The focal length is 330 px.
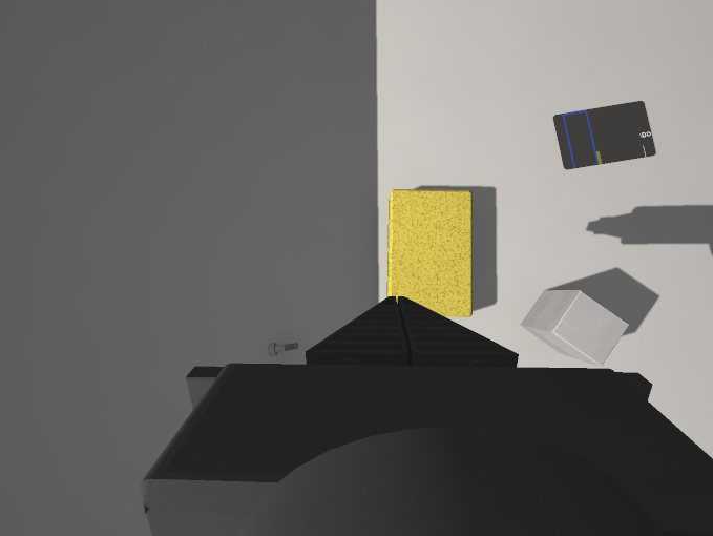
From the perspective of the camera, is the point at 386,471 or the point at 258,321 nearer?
the point at 386,471

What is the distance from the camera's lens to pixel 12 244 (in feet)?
1.05

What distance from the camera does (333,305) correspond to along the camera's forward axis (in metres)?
0.30

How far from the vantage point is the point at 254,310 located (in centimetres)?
30.6

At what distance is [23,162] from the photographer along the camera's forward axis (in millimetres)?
325

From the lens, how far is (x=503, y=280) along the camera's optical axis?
30.0 centimetres

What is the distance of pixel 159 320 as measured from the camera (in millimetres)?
309

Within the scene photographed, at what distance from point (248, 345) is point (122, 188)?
195mm

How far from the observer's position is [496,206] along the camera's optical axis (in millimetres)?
305

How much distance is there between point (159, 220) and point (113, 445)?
0.686 ft

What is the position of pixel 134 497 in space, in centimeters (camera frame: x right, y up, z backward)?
(-19.8, -20.5, -29.8)

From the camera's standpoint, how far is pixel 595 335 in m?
0.24

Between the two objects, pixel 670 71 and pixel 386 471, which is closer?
pixel 386 471

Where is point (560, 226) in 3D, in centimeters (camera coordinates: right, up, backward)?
(18.8, 3.9, -30.1)

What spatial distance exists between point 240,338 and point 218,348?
0.072ft

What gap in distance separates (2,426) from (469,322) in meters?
0.44
